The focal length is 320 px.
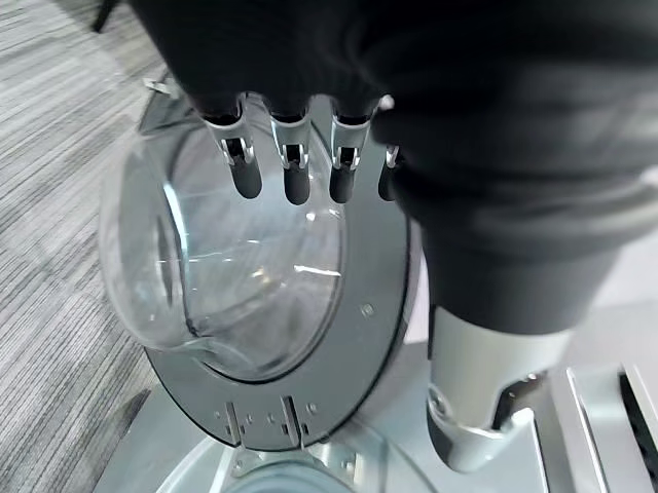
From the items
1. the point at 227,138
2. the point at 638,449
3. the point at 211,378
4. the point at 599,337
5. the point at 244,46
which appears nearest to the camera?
the point at 244,46

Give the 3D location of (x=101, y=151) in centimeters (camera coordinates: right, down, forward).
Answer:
(-51.7, -25.6, 71.1)

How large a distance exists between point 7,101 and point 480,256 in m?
0.896

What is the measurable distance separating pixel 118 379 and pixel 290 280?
50.1 centimetres

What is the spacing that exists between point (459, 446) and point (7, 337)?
693 millimetres

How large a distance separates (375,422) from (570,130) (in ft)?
1.000

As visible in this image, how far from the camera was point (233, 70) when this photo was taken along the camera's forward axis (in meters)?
0.073

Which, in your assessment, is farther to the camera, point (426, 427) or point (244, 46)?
point (426, 427)

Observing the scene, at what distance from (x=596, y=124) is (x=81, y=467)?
75.2cm

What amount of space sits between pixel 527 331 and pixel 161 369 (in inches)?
18.47

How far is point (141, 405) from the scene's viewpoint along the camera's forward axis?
0.627 metres

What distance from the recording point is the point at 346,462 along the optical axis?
288 mm

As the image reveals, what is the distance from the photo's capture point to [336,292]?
0.288m

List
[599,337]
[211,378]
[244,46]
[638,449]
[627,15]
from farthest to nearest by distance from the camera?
[211,378] → [599,337] → [638,449] → [244,46] → [627,15]

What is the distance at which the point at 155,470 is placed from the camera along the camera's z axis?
442mm

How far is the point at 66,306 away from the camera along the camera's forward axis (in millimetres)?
578

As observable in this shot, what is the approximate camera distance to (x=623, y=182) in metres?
0.050

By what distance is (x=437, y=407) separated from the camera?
0.299 ft

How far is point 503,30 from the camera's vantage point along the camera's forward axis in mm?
41

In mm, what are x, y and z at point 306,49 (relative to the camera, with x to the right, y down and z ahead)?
(-6, -43, 63)

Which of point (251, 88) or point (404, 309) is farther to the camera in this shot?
point (404, 309)

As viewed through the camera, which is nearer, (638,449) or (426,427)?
(638,449)

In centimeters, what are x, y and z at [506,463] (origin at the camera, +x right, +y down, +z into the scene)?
(12.0, 13.8, 22.5)
